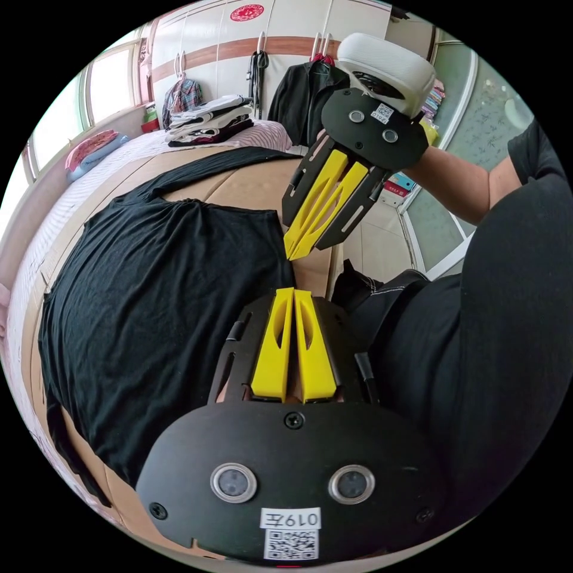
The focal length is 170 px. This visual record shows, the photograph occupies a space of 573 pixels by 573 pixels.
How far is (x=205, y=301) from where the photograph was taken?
0.239m

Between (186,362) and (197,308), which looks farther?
(197,308)

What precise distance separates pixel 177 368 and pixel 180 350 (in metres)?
0.027

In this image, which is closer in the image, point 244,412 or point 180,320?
point 244,412

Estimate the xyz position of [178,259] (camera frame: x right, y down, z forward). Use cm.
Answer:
(-19.4, -5.5, 26.0)

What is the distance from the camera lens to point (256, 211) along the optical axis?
320mm

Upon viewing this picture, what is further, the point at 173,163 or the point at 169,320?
the point at 173,163

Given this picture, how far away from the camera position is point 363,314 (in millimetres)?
269

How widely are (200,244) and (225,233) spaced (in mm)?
52

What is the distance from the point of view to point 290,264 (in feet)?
0.902

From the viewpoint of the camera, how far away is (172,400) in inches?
6.75

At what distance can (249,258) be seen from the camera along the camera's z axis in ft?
0.904

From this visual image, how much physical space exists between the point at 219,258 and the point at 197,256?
0.042m

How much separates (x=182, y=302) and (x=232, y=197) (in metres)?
0.266

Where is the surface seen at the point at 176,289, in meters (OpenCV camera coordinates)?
(-0.182, -0.003, 0.239)

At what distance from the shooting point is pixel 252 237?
0.291m

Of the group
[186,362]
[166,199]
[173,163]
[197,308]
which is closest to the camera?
[186,362]

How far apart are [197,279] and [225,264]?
5.3 centimetres

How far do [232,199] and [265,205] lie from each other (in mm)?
81

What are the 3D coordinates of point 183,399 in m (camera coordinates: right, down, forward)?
(-0.144, 0.149, 0.176)

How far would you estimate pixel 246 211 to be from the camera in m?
0.317

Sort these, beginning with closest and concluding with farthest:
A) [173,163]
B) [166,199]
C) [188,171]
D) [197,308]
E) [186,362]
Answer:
[186,362], [197,308], [166,199], [188,171], [173,163]

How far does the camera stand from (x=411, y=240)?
5.093 feet
